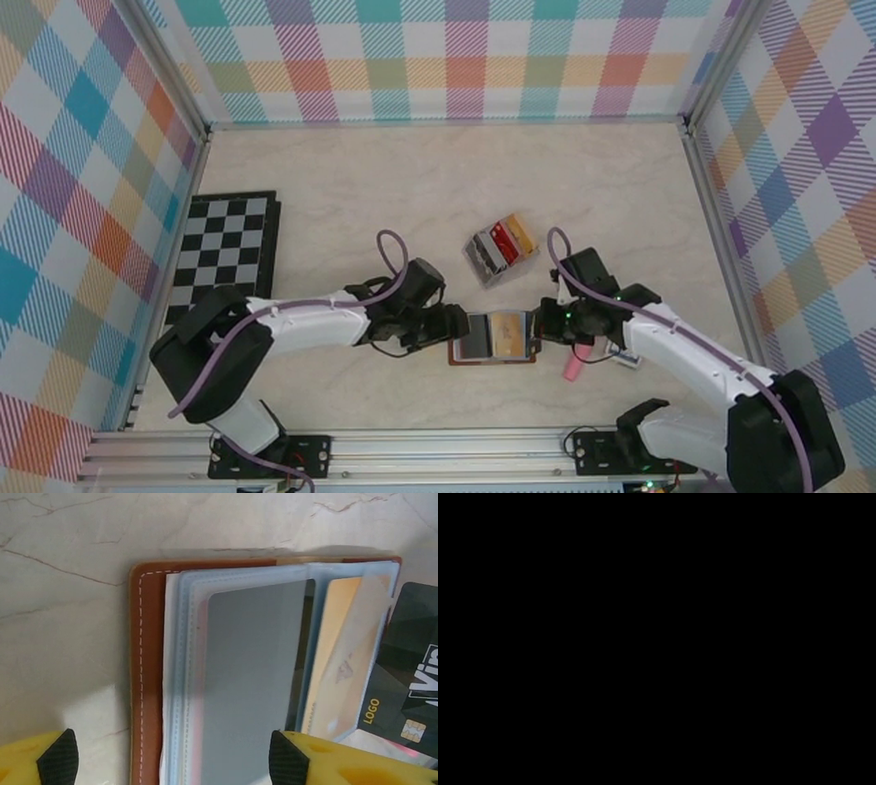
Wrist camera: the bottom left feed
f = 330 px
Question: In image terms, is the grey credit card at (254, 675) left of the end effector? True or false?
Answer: False

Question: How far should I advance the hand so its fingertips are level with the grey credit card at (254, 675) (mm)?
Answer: Around 30 millimetres

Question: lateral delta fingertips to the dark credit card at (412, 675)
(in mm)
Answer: 122 millimetres right

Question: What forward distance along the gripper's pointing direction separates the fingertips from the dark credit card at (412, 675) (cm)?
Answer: Around 6.8 centimetres

